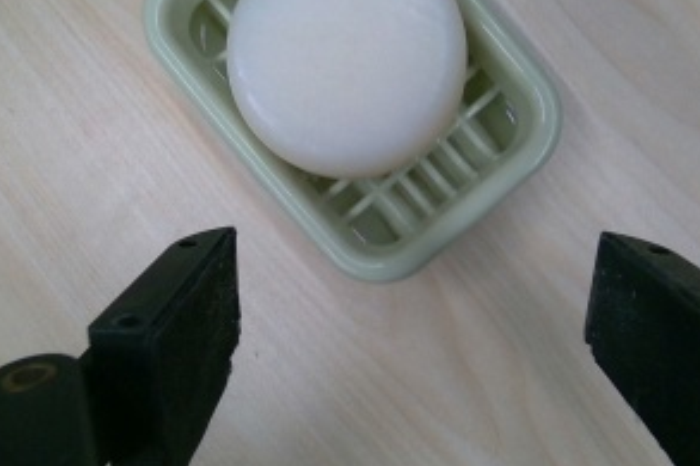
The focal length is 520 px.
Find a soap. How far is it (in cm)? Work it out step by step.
Pixel: (347, 48)
Endpoints: (233, 89), (462, 19)
Size in the image = √((462 - 233)² + (89 - 19)²) = 239 px
Actual size ≈ 6.2 cm
Distance = focal length × actual size / size in the image = 520 × 6.2 / 239 = 13.5 cm
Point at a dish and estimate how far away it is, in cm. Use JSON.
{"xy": [524, 115], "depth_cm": 15.5}
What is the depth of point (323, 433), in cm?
19.1
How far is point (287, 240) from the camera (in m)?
0.189
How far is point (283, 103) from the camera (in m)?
0.132
